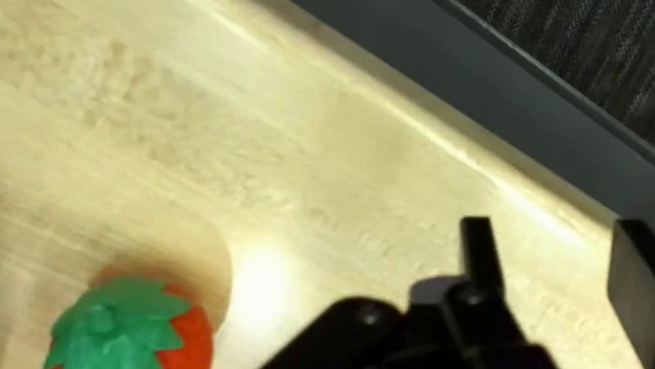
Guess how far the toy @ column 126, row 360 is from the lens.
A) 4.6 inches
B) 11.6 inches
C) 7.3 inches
C)
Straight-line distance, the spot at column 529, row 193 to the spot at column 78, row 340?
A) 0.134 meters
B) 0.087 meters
A)
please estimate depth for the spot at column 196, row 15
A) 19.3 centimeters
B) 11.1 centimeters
A)
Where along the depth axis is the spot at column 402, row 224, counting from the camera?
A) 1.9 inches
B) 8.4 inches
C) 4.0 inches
B)
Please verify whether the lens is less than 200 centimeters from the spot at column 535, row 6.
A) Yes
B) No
A)
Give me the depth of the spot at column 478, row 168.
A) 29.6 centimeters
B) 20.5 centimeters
B)
